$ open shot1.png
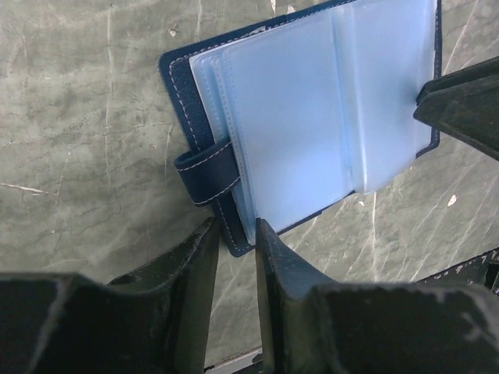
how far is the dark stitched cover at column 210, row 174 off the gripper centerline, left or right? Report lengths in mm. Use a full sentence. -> The left-right offset of the dark stitched cover at column 210, row 174 with respect to the end effector is 17 millimetres left.
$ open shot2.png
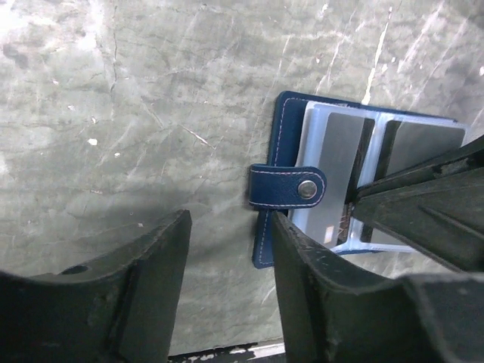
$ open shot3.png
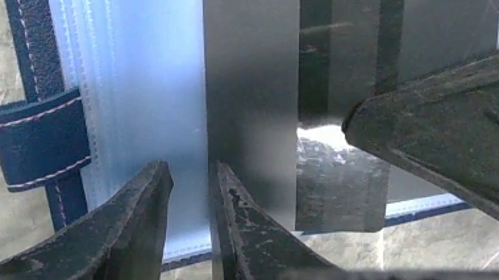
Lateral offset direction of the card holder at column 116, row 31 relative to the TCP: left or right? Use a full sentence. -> To line up with the card holder at column 116, row 31, the gripper must shift left.
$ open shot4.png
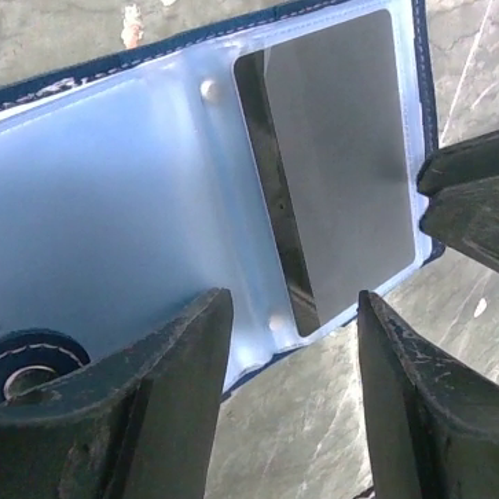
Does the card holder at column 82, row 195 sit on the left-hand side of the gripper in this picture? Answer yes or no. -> yes
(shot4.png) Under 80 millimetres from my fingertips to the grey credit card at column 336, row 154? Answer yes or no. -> yes
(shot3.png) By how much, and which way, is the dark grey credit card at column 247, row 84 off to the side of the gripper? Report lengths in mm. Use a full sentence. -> The lateral move that lines the hand up with the dark grey credit card at column 247, row 84 is 11 millimetres right.
